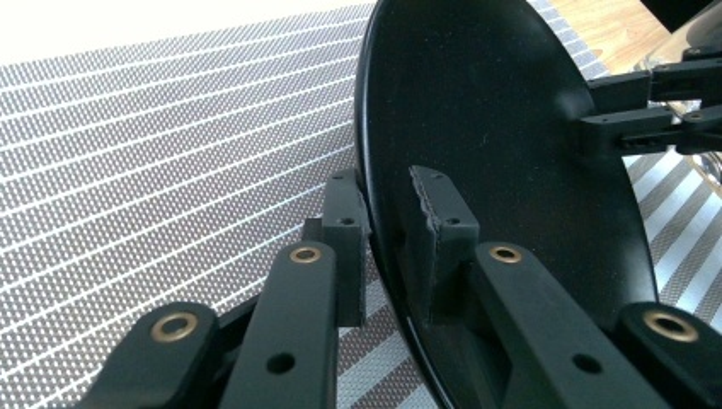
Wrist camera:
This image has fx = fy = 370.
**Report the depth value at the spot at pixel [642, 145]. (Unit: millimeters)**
Around 194 millimeters

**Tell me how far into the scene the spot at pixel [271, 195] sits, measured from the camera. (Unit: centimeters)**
Around 16.3 centimeters

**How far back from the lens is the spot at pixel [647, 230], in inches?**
Around 9.7 inches

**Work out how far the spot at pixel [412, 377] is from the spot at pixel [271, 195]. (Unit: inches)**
Around 3.8 inches

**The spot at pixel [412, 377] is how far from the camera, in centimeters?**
Around 15.1 centimeters

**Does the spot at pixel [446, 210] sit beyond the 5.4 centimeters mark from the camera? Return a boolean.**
True

